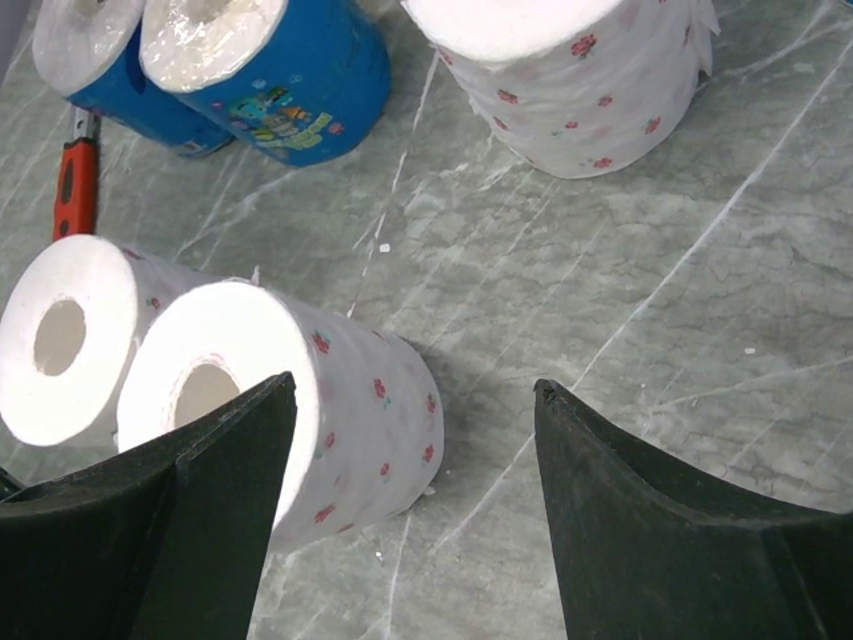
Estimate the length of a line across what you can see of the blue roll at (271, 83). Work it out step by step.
True span ≈ 13.4 cm
Endpoints: (156, 83), (389, 83)
Span in the image = 389 − 156 = 233 px
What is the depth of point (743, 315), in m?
0.261
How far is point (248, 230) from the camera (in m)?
0.402
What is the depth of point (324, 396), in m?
0.217
